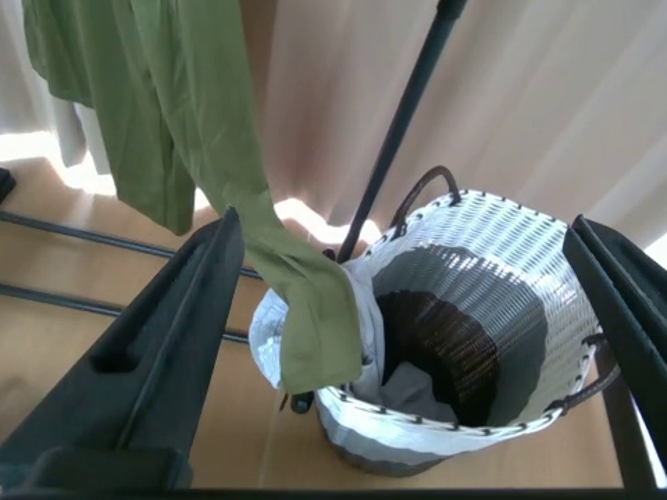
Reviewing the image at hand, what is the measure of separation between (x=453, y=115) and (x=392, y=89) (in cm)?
12.8

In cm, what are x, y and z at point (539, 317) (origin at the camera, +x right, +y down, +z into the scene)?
(37.6, 12.3, 78.7)

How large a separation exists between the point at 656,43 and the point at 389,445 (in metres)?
0.73

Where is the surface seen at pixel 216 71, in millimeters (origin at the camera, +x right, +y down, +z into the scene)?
(-85, -130, 338)

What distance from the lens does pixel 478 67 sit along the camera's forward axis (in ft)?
2.45

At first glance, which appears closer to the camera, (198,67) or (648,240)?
(198,67)

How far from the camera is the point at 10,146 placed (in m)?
1.04

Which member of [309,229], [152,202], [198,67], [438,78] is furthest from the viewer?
[309,229]

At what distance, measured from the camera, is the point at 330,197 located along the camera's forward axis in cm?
107.6

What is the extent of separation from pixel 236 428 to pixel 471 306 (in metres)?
0.51

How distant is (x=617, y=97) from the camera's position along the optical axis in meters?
0.74

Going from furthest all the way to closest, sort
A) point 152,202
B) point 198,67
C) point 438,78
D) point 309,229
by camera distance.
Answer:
point 309,229
point 438,78
point 152,202
point 198,67

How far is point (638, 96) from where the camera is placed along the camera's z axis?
73.2 cm

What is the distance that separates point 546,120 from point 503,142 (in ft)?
0.29

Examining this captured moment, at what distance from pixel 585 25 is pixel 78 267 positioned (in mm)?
1021

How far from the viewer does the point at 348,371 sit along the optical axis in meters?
0.48

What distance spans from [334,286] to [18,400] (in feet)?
2.17

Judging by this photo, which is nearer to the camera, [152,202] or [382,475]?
[152,202]

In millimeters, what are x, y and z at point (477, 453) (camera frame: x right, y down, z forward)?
(299, 424, 906)

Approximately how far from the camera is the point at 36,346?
0.85m

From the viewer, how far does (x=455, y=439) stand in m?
0.49

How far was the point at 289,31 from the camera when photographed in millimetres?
759

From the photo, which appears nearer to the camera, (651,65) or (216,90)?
(216,90)
